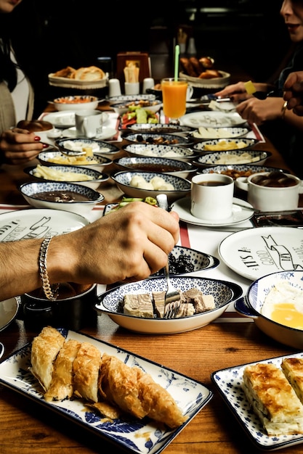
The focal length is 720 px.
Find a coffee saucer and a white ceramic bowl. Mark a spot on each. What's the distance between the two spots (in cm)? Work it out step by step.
Coffee saucer: pixel (234, 219), depth ~ 121.1 cm
White ceramic bowl: pixel (162, 324), depth ~ 86.4 cm
Gap across the image ~ 18.3 cm
Depth gap = 121.1 - 86.4 = 34.7 cm
Total distance = sqrt(gap across the image**2 + depth gap**2) = sqrt(18.3**2 + 34.7**2) = 39.2 cm
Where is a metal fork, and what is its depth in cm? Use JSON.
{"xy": [171, 291], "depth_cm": 91.4}
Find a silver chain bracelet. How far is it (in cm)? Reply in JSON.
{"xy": [44, 273], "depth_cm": 84.2}
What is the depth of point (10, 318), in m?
0.900
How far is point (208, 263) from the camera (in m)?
1.025
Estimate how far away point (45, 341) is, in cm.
81.3
